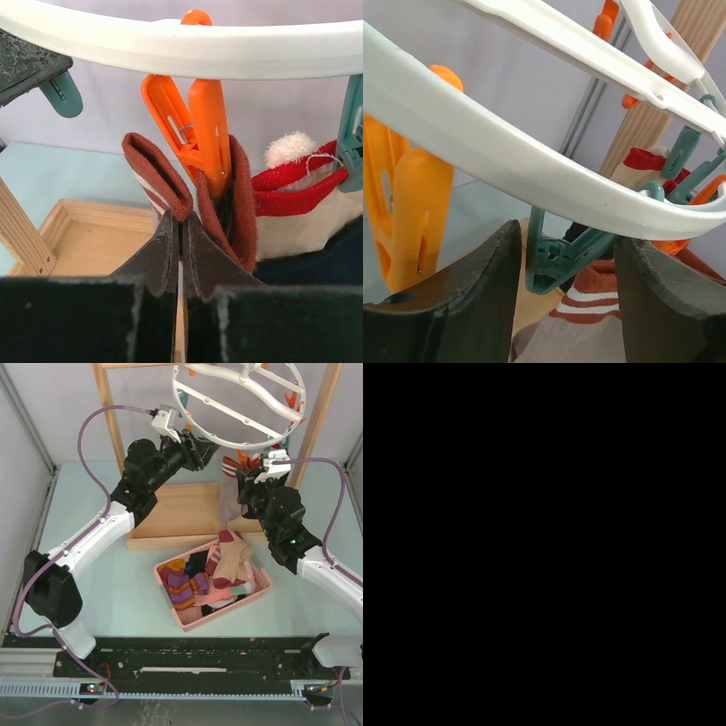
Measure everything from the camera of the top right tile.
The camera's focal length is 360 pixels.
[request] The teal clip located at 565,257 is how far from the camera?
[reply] roughly 5.4 in
